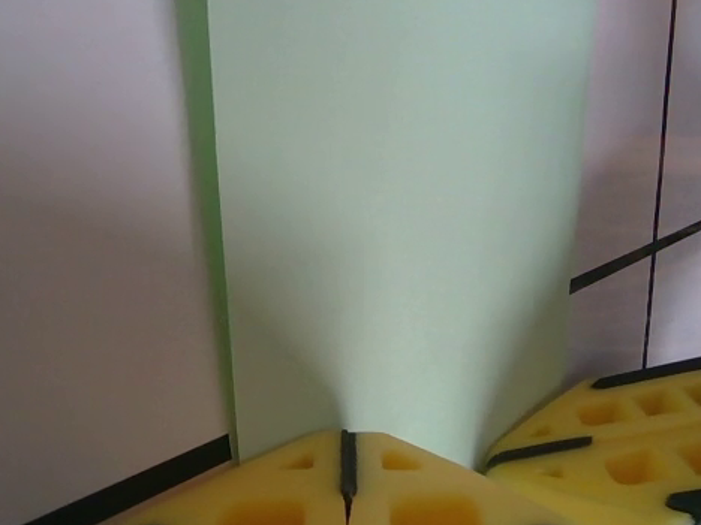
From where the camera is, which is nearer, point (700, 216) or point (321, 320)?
point (321, 320)

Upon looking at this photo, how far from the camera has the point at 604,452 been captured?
117 millimetres

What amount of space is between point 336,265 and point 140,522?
40mm

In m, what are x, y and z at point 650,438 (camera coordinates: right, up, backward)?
(0.058, -0.034, -0.117)

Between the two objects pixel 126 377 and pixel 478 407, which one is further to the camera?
pixel 478 407

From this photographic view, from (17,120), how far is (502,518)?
64 millimetres

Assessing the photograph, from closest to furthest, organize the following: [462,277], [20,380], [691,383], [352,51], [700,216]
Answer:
[20,380], [352,51], [462,277], [691,383], [700,216]

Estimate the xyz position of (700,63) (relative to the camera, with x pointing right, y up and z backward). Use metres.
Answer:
(0.106, 0.060, -0.178)

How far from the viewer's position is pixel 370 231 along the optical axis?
0.287 feet

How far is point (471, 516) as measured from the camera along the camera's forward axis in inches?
2.79

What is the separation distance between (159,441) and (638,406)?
0.104 m

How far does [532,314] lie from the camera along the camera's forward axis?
0.417 feet

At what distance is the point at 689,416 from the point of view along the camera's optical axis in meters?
0.119

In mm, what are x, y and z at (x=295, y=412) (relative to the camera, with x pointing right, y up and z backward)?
(-8, -21, -83)

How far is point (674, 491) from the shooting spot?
0.103 m

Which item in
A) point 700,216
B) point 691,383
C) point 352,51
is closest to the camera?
point 352,51

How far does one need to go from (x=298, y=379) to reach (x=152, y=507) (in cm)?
2.4

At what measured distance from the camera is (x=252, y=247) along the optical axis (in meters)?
0.073

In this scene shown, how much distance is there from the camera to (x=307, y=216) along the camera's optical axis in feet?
0.258

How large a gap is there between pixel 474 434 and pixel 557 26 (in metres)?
0.082

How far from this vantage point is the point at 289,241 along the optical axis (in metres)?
0.077

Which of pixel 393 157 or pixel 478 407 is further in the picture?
pixel 478 407

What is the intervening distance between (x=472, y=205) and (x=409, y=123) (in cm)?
2.3
